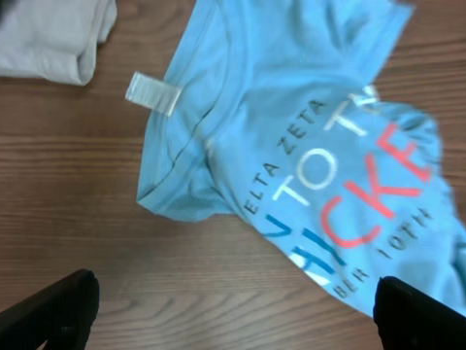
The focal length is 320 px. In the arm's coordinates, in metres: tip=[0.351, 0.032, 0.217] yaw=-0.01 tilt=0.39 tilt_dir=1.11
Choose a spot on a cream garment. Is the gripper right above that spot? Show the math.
Cream garment: at (40, 45)
Going straight down, the gripper lands at: (197, 187)
Offset right in the image ~ -0.112 m
Offset up in the image ~ 0.110 m
Image right, in the arm's axes = (cos(yaw), sin(yaw)) = (cos(-0.01), sin(-0.01)) = (1.000, -0.010)
Image up, in the arm's axes = (-sin(yaw), cos(yaw)) = (0.010, 1.000)
Move = offset right * image right + offset up * image up = -0.112 * (1.000, -0.010) + 0.110 * (0.010, 1.000) = (-0.111, 0.111) m
New position = tip + move = (0.351, 0.032) + (-0.111, 0.111) = (0.240, 0.143) m
Distance to move = sqrt((-0.111)**2 + 0.111**2) = 0.157 m
Lined up (within 0.02 m)? 0.157 >= 0.02, so no
